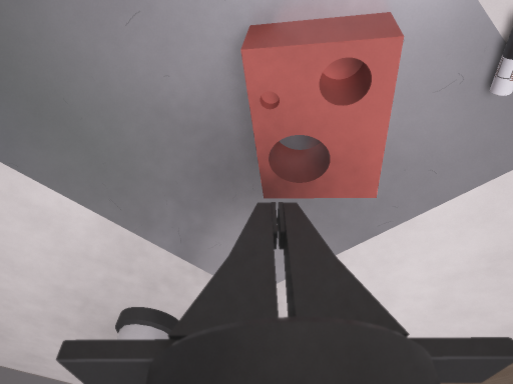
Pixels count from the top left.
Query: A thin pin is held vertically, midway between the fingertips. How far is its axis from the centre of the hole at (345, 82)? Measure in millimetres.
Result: 43 millimetres
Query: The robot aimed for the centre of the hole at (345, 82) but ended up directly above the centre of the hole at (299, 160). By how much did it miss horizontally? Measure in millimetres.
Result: 53 millimetres
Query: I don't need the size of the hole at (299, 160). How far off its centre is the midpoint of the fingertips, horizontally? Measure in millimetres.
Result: 20 millimetres
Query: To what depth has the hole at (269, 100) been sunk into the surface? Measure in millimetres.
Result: 6 millimetres
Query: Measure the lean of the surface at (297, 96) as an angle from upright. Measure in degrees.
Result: 90 degrees
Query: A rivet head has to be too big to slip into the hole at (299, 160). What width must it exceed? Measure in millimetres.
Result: 36 millimetres
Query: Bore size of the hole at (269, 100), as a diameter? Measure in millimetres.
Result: 10 millimetres
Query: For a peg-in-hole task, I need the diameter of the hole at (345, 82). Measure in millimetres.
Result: 25 millimetres
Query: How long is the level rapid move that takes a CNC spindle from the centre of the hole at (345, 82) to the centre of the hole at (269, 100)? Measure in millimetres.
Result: 38 millimetres
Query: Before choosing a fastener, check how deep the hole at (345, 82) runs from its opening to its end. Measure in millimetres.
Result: 30 millimetres
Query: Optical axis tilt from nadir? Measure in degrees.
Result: 45 degrees
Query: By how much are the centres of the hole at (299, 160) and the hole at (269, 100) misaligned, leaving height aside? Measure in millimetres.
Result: 42 millimetres
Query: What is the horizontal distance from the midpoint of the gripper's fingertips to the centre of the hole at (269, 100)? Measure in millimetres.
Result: 23 millimetres
